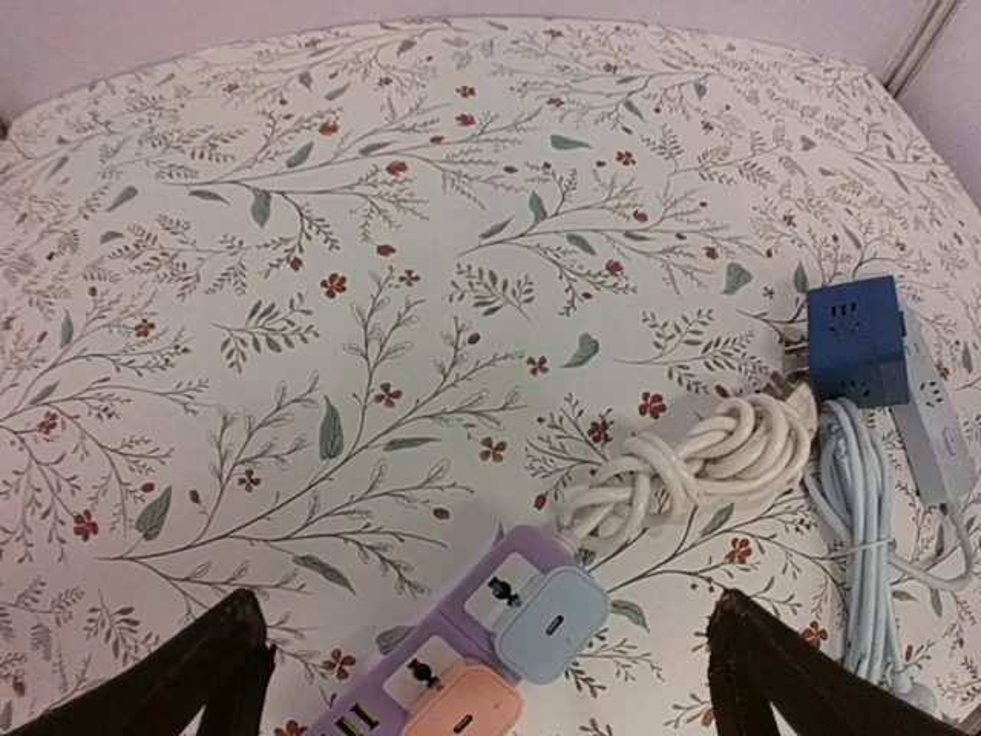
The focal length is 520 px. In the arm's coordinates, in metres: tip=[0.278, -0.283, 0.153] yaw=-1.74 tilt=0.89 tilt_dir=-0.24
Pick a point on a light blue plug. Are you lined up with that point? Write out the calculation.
Light blue plug: pixel (543, 629)
Going straight down, the gripper lands at: (461, 614)
Error right in the picture ≈ 0.027 m
Error up in the picture ≈ -0.004 m
Picture right, in the arm's axes = (cos(yaw), sin(yaw)) = (cos(-1.74), sin(-1.74)) = (-0.168, -0.986)
Picture up, in the arm's axes = (-sin(yaw), cos(yaw)) = (0.986, -0.168)
Move = error right × picture right + error up × picture up = 0.027 × (-0.168, -0.986) + (-0.004) × (0.986, -0.168) = (-0.008, -0.026) m
Goal = tip + move = (0.278, -0.283) + (-0.008, -0.026) = (0.270, -0.309) m
Length of the move = √((-0.008)² + (-0.026)²) = 0.027 m
Lined up (within 0.02 m)? 0.027 ≥ 0.02, so no
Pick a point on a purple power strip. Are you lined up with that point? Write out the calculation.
Purple power strip: pixel (370, 709)
Going straight down, the gripper lands at: (461, 614)
Error right in the picture ≈ -0.037 m
Error up in the picture ≈ -0.044 m
Picture right, in the arm's axes = (cos(yaw), sin(yaw)) = (cos(-1.74), sin(-1.74)) = (-0.168, -0.986)
Picture up, in the arm's axes = (-sin(yaw), cos(yaw)) = (0.986, -0.168)
Move = error right × picture right + error up × picture up = -0.037 × (-0.168, -0.986) + (-0.044) × (0.986, -0.168) = (-0.037, 0.044) m
Goal = tip + move = (0.278, -0.283) + (-0.037, 0.044) = (0.241, -0.239) m
Length of the move = √((-0.037)² + 0.044²) = 0.057 m
Lined up (within 0.02 m)? 0.057 ≥ 0.02, so no
